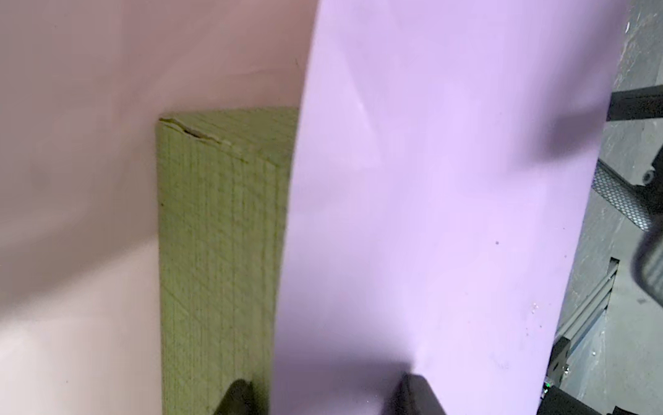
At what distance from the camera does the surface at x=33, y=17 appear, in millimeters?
88 mm.
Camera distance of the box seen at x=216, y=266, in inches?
3.9 in.
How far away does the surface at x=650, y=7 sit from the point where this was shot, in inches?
16.5 in.
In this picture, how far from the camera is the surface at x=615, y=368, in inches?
28.4 in.
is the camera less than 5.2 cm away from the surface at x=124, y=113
No.
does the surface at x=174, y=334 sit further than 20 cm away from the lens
No.
